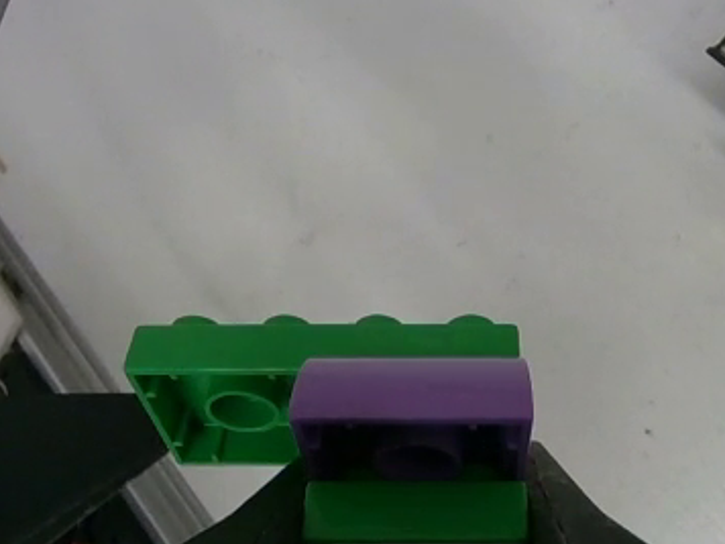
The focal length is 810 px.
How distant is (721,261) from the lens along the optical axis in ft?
0.92

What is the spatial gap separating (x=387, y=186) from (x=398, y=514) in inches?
10.45

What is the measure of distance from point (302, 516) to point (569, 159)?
0.24 m

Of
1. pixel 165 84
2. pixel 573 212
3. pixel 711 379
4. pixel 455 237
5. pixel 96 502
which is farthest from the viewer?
pixel 165 84

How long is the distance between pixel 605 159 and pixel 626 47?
0.137ft

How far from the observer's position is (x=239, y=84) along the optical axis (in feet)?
1.39

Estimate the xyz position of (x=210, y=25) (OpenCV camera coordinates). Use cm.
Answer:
(-7.6, -12.5, 43.7)

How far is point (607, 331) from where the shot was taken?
1.002 feet

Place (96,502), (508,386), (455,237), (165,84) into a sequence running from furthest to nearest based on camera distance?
1. (165,84)
2. (455,237)
3. (96,502)
4. (508,386)

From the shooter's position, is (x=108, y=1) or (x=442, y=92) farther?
(x=108, y=1)

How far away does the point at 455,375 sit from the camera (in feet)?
0.36

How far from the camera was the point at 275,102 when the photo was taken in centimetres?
41.0

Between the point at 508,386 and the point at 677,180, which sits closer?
the point at 508,386

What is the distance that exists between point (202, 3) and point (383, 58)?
0.401 ft

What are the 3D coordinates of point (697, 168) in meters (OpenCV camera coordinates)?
(0.122, -0.038, 0.285)

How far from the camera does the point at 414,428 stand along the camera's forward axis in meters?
0.11

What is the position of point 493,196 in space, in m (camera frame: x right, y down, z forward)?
(0.055, -0.031, 0.337)

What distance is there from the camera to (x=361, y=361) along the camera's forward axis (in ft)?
0.38

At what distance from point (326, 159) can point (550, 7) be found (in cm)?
12.5

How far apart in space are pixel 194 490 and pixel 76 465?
0.28m

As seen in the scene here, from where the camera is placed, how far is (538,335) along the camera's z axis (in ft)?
1.06

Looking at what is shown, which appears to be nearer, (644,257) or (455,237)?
(644,257)

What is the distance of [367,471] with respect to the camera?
4.75 inches
